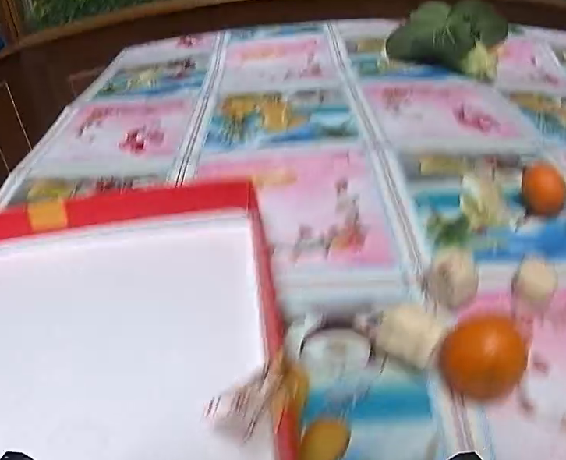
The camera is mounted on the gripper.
Q: Camera distance of the surface at (6, 189)? Use a full sentence.
A: The range from the camera to the surface at (6, 189) is 0.341 meters.
Q: Which of the surface at (236, 160) and the surface at (514, 54) is the camera farther from? Use a full sentence.
A: Between the surface at (236, 160) and the surface at (514, 54), the object deeper in the scene is the surface at (514, 54).
Q: Is it the case that the surface at (298, 8) lies farther from the camera than the surface at (422, 164)? Answer yes or no.
A: Yes
Q: From the camera, how far is the surface at (393, 235)? Use a full sentence.
A: The z-distance from the camera to the surface at (393, 235) is 0.271 meters.
